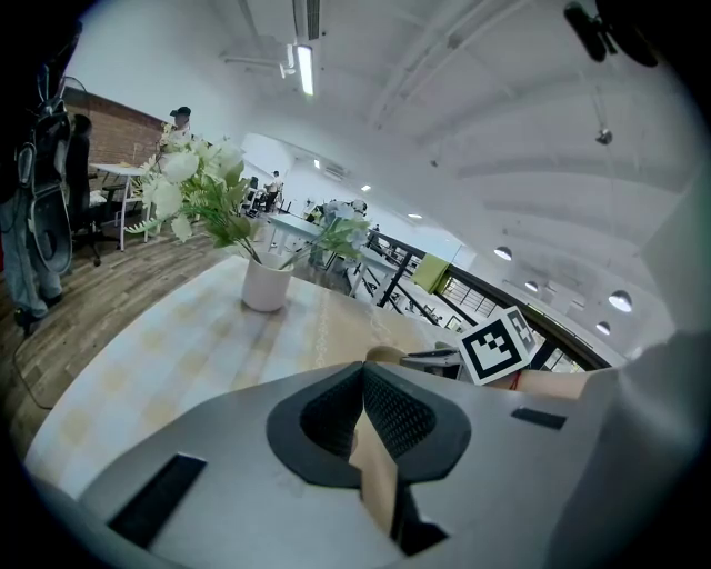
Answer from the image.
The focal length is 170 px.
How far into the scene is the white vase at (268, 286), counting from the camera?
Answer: 267 mm.
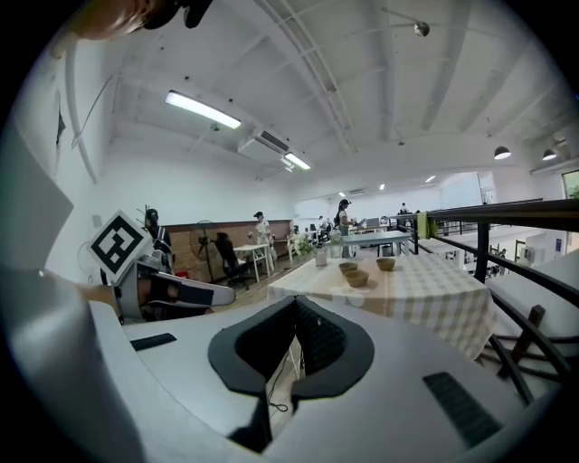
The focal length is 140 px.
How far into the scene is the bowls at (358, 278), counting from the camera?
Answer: 604 mm.
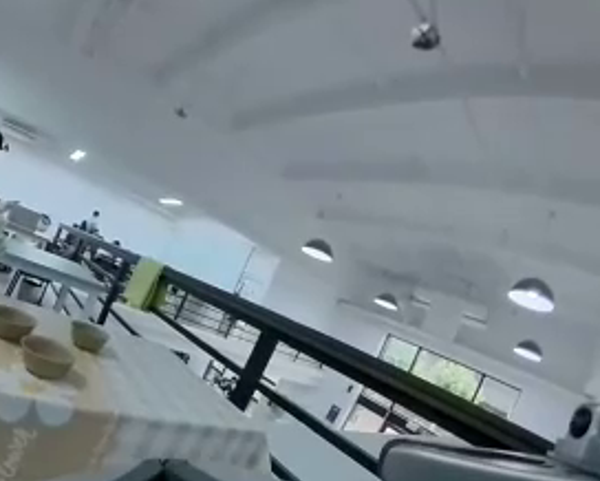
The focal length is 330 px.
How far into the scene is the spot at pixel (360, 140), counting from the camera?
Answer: 4704 mm.
